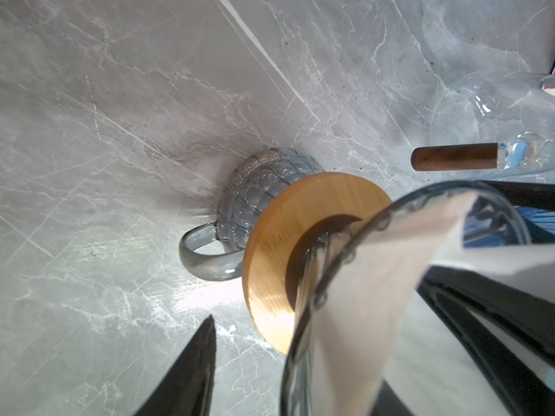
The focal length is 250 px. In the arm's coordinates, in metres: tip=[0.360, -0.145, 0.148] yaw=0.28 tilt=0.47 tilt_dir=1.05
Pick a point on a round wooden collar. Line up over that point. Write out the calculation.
Round wooden collar: at (327, 200)
Going straight down, the gripper lands at: (250, 292)
Offset right in the picture ≈ 0.040 m
Offset up in the picture ≈ 0.042 m
Picture right, in the arm's axes = (cos(yaw), sin(yaw)) = (cos(0.28), sin(0.28)) = (0.961, 0.276)
Picture up, in the arm's axes = (-sin(yaw), cos(yaw)) = (-0.276, 0.961)
Move = offset right * picture right + offset up * picture up = 0.040 * (0.961, 0.276) + 0.042 * (-0.276, 0.961) = (0.027, 0.051) m
New position = tip + move = (0.360, -0.145) + (0.027, 0.051) = (0.387, -0.094) m
Length of the move = sqrt(0.027^2 + 0.051^2) = 0.058 m
Lined up before the move (within 0.02 m)? 0.058 >= 0.02, so no
